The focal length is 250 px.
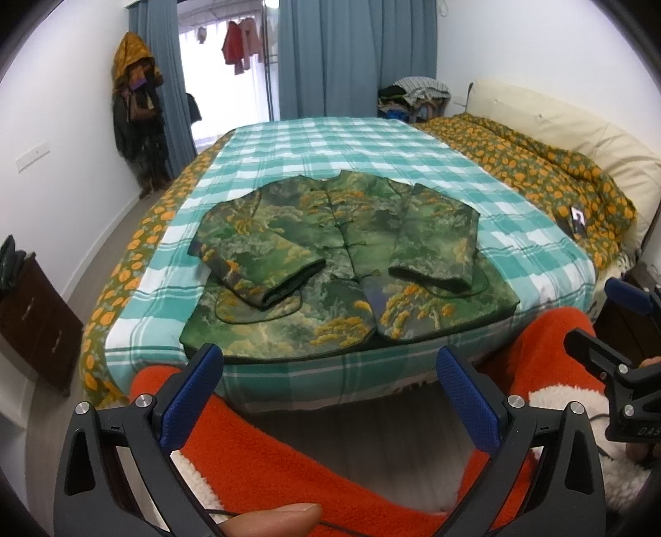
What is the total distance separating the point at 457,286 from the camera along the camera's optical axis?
1.261ft

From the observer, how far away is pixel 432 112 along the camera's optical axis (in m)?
1.93

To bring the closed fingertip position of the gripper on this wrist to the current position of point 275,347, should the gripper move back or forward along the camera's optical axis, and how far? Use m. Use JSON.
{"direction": "forward", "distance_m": 0.206}

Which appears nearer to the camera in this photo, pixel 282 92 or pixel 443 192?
pixel 443 192

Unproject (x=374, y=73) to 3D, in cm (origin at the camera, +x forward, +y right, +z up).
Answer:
(201.1, 46.9, 212.3)

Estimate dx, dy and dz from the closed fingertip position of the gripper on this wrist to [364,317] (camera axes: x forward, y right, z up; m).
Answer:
(0.230, 0.050, -0.022)

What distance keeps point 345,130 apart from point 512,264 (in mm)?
1259

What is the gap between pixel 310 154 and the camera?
1012 millimetres

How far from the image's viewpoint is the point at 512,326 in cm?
39.7

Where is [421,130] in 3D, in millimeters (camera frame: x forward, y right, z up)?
(1428, 612, 981)

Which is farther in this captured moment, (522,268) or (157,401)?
(522,268)

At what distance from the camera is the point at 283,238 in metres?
0.49

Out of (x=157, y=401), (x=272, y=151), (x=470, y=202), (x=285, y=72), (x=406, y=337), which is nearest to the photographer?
(x=157, y=401)

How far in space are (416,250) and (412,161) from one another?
69.2cm

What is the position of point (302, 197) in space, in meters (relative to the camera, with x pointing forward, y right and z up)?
(0.667, -0.072, 0.216)

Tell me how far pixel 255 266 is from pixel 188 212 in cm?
44.7

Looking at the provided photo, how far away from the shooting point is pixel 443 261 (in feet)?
1.36

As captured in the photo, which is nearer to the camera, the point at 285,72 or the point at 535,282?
the point at 535,282

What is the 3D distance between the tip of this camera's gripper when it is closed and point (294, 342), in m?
0.22

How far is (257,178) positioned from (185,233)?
35.8cm

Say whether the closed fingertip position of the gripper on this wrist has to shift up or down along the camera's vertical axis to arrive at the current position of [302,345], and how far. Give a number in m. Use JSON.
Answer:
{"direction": "down", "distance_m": 0.057}

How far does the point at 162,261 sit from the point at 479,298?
0.68m

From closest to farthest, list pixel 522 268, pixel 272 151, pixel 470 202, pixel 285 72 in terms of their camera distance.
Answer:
1. pixel 522 268
2. pixel 470 202
3. pixel 272 151
4. pixel 285 72

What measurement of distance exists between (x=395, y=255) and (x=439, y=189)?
468mm

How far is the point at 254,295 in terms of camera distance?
0.39 meters

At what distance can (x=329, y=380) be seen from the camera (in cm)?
34.8

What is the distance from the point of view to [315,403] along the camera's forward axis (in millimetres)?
378
